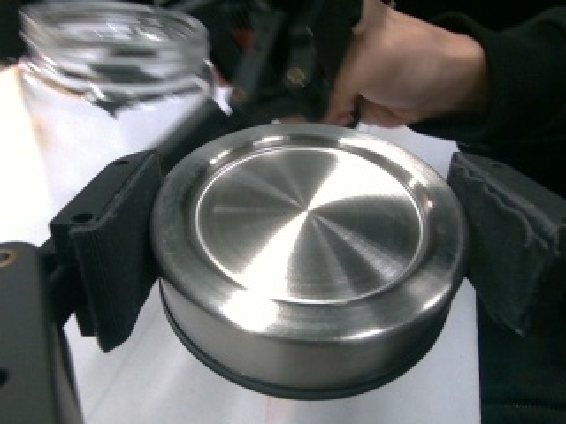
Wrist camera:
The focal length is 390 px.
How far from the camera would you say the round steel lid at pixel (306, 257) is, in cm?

The depth is 8.6 centimeters.

